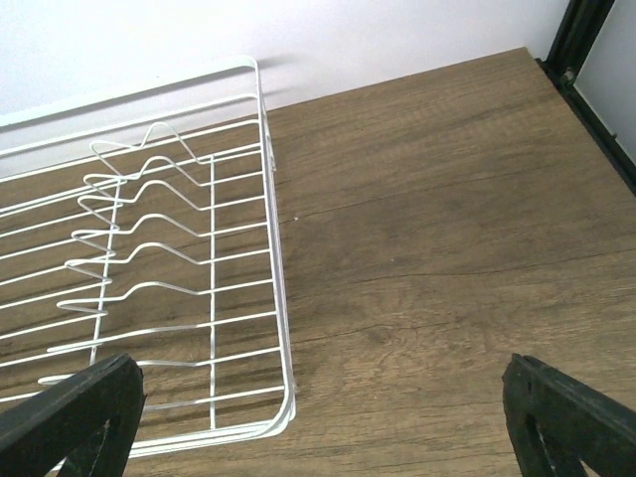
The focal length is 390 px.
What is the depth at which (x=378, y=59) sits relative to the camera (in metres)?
0.44

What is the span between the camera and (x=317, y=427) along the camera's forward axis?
290mm

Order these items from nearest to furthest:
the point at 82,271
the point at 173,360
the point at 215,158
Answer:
the point at 173,360 < the point at 82,271 < the point at 215,158

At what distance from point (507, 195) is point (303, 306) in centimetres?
21.5

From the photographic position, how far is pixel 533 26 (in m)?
0.43

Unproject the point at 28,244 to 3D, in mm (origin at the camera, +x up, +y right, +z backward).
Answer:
(-7, -321, -427)

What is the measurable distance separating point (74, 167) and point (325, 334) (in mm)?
389

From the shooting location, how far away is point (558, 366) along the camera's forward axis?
11.13 inches

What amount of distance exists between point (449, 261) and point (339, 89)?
0.829ft

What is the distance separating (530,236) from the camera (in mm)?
336

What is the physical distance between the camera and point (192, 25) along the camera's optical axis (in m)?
0.37

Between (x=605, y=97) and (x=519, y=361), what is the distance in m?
0.47

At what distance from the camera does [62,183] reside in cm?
47.2

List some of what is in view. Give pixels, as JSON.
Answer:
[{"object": "rack", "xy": [278, 298]}]

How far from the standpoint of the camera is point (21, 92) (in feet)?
1.32

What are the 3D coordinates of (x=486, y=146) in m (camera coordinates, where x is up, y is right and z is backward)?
(0.093, 0.173, -0.391)

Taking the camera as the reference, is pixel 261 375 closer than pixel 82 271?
Yes
